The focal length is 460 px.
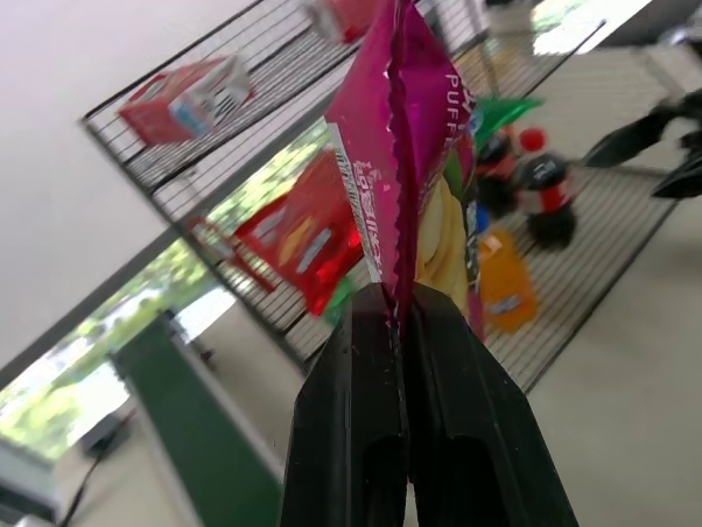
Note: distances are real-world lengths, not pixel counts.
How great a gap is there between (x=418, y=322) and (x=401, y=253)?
0.013 meters

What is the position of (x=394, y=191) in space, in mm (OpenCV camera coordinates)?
(8, -13, 81)

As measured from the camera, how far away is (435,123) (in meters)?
0.083

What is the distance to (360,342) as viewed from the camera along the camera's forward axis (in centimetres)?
7.3

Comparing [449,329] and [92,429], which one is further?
[92,429]

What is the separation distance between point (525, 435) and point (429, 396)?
1.4 cm

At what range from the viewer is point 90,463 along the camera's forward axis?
58.9 centimetres

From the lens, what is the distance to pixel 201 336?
2.242ft

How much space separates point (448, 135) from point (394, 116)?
1.1 cm

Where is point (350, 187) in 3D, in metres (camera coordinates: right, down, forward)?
(0.000, -0.017, 0.104)

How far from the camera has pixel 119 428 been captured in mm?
594

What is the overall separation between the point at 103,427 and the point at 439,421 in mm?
664

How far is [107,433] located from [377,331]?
641mm

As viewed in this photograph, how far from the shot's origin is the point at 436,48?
8.6cm

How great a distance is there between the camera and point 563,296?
421 millimetres

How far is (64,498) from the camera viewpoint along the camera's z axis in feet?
1.984

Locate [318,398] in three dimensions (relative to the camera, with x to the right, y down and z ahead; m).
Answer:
(-0.005, 0.020, 0.067)

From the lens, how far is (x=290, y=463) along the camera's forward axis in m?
0.061

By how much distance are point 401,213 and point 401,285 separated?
0.49 inches
